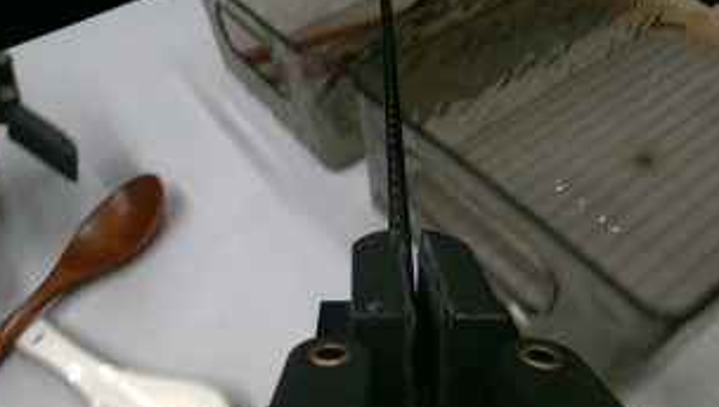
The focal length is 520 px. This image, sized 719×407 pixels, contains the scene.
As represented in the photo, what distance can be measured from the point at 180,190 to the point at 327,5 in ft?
0.640

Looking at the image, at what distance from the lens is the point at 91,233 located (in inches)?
10.31

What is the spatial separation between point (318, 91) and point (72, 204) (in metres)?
0.166

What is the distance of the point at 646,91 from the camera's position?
0.312m

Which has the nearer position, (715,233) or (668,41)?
(715,233)

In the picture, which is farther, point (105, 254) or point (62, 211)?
point (62, 211)

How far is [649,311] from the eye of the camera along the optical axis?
138 millimetres

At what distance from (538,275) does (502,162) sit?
11.2cm

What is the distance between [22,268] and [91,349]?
2.98 inches

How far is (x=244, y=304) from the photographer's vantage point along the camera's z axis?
24.2 centimetres

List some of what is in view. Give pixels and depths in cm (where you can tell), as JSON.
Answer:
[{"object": "black chopstick", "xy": [393, 128]}, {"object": "white spoon", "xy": [124, 386], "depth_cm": 20.7}, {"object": "wooden spoon", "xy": [43, 294], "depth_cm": 24.3}]

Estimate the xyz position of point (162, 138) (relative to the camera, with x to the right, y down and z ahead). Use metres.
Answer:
(-0.128, -0.042, 0.334)

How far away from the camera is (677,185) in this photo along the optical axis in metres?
0.261

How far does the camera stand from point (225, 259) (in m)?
0.261

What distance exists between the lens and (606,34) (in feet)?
1.077

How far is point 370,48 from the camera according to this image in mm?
250

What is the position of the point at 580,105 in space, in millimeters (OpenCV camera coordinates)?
(131, -58, 309)

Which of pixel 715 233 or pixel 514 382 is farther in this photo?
pixel 715 233
